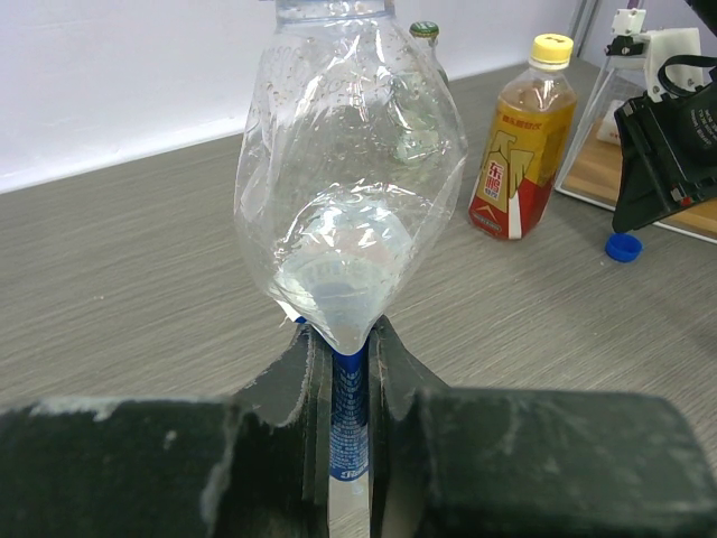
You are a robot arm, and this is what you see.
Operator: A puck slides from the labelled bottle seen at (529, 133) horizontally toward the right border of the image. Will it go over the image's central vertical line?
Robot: no
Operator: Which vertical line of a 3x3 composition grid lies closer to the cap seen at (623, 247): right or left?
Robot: right
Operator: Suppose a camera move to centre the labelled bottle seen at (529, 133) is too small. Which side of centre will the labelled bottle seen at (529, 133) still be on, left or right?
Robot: right
